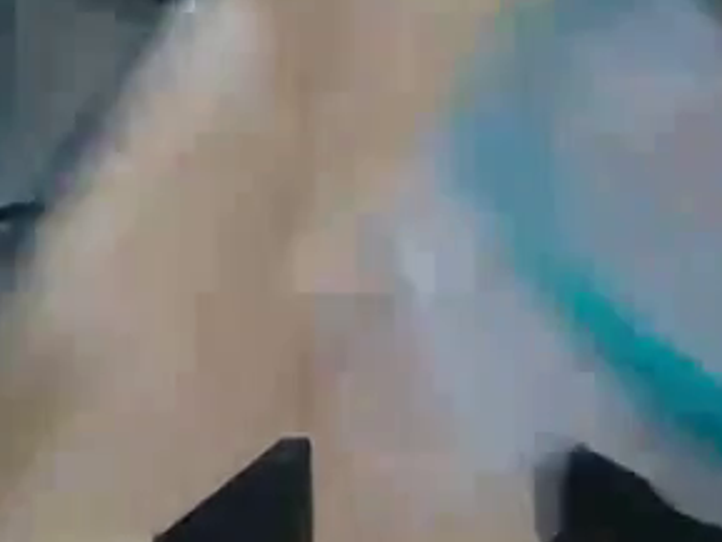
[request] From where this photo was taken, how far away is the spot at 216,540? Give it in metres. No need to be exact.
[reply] 0.07 metres or so.
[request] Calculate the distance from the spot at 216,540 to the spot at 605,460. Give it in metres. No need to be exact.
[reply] Straight line: 0.05 metres.
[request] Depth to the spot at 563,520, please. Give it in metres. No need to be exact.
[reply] 0.09 metres.
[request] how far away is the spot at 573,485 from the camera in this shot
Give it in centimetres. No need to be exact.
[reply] Around 9 centimetres.
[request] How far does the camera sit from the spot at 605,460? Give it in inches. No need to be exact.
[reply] 4 inches, roughly.
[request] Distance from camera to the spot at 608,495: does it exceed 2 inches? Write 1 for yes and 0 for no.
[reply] 1
